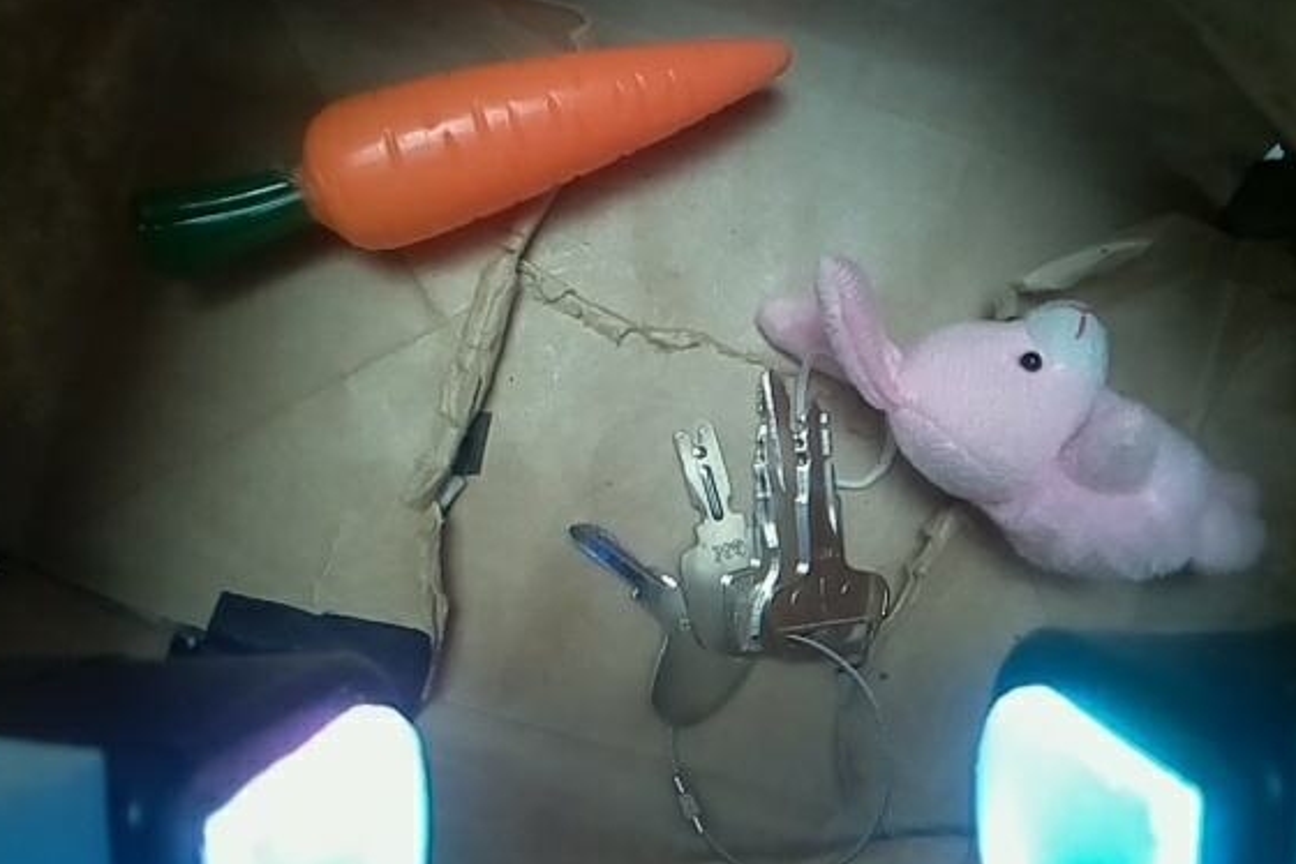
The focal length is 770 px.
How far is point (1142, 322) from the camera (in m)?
0.164
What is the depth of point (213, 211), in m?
0.137
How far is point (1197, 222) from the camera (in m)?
0.156
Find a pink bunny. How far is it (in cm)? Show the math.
Pixel: (1003, 414)
Edges: (954, 495), (1101, 326)
Apparent size = √((1101 − 954)² + (495 − 326)²) = 224 px
Actual size ≈ 4.0 cm
Distance from the camera = focal length × actual size ÷ apparent size = 770 × 4.0 ÷ 224 = 13.8 cm
